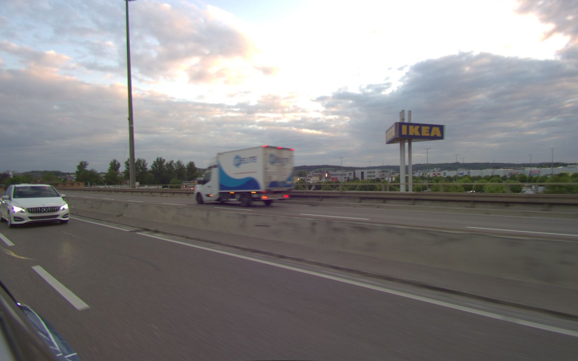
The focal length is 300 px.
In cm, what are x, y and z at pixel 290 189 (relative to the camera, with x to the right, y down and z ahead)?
(27, 48, 1407)

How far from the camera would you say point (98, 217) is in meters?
13.2

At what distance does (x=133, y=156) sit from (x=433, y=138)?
59.2 meters

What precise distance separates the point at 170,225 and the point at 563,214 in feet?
43.4

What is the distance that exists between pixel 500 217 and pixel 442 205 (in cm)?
288

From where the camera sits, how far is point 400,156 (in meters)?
66.3

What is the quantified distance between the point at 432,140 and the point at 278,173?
204ft

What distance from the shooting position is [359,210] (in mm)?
13703

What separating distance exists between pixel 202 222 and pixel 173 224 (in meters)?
1.43

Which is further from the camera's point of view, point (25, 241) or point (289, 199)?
point (289, 199)

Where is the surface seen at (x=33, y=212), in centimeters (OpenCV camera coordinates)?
(-994, 127, 1189)

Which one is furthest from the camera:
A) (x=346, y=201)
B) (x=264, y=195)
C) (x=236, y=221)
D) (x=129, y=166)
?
(x=129, y=166)

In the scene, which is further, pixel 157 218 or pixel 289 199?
pixel 289 199

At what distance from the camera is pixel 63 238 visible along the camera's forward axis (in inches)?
336

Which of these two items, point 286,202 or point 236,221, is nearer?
point 236,221

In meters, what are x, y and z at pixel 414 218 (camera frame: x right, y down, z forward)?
(4.60, 1.34, 10.65)

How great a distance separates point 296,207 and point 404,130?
2105 inches

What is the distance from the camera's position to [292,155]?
561 inches

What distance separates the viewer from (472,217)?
1042 cm

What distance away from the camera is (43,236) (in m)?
8.79

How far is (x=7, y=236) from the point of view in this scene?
880 cm

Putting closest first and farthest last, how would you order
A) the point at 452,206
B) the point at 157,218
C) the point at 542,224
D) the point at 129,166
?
the point at 542,224 → the point at 157,218 → the point at 452,206 → the point at 129,166

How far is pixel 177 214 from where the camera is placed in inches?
392
